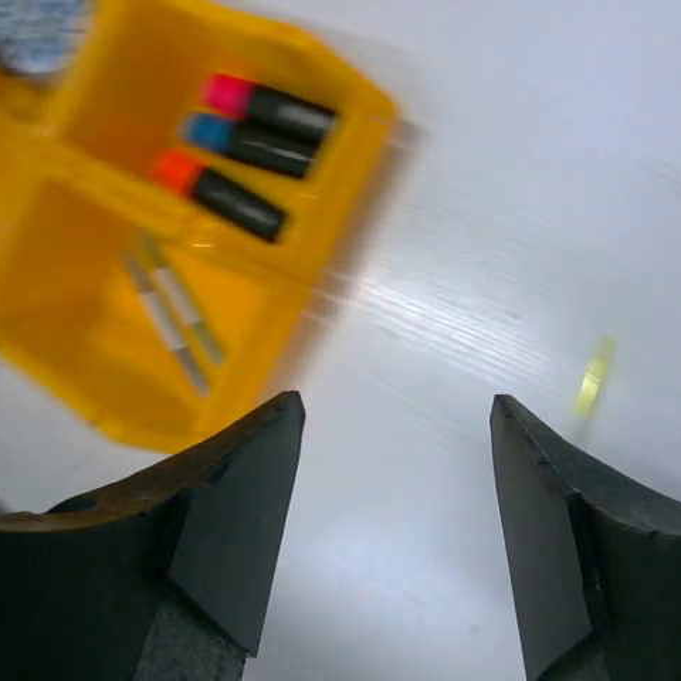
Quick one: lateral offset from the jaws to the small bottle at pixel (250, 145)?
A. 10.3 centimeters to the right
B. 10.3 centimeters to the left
B.

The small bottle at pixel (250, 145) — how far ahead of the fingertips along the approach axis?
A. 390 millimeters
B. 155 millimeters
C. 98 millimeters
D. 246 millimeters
D.

